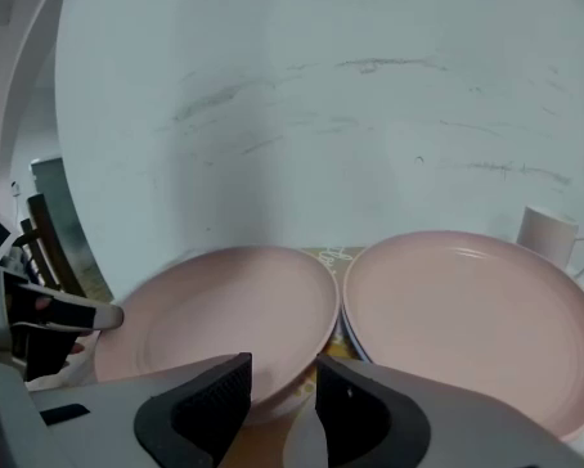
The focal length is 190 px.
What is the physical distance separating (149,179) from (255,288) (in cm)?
37.8

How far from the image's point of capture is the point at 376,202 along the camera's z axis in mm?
296

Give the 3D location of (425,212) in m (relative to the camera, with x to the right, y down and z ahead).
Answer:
(0.210, -0.038, 0.280)

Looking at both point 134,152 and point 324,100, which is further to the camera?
point 134,152

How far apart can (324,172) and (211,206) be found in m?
0.22

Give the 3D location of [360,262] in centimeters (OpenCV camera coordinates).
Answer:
(7.2, 2.9, 19.7)

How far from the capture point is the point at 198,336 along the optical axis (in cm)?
16.9

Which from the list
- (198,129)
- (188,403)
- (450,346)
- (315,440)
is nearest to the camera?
(188,403)

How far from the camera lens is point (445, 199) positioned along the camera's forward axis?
26.6 centimetres

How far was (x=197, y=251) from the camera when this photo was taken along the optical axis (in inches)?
15.90

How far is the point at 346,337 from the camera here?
5.87 inches

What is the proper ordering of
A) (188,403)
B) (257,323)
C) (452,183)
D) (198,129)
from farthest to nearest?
(198,129) → (452,183) → (257,323) → (188,403)

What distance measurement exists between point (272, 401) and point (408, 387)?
0.300 feet

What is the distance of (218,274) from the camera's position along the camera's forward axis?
256mm

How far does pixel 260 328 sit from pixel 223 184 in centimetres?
27.3

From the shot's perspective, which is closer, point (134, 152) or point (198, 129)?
point (198, 129)

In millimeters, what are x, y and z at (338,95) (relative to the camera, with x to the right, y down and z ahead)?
(70, -206, 261)

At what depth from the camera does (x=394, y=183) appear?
28.1 cm

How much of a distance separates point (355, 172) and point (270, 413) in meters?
0.31

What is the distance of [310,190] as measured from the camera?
316 mm

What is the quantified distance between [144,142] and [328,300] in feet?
1.60

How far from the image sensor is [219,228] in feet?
1.25
